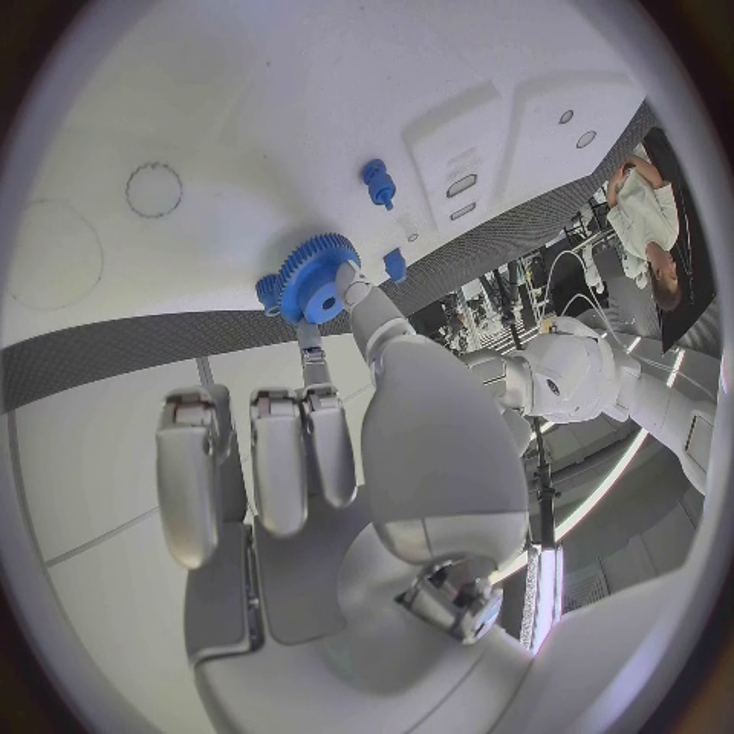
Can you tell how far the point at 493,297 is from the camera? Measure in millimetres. 662 millimetres
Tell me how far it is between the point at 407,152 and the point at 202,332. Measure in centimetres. 19.2 centimetres
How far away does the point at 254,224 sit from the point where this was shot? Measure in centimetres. 9.3 centimetres
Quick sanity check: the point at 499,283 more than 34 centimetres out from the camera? yep
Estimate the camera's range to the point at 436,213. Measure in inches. 5.8 inches
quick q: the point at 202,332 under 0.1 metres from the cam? nope
